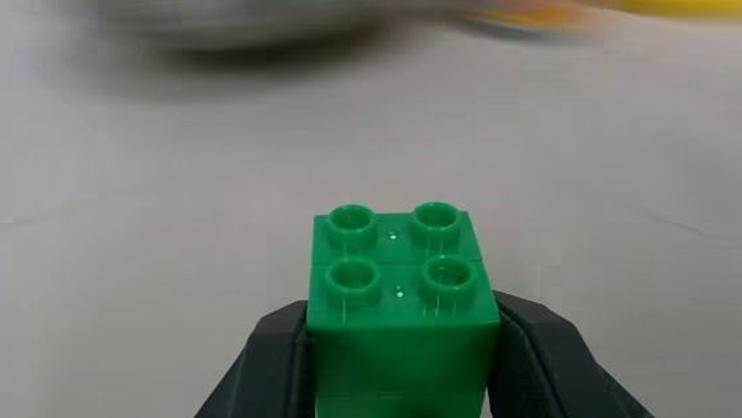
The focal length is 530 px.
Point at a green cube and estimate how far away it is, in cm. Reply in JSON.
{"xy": [401, 332], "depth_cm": 8.5}
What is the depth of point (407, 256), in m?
0.10
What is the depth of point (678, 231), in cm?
16.1
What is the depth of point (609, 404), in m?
0.06
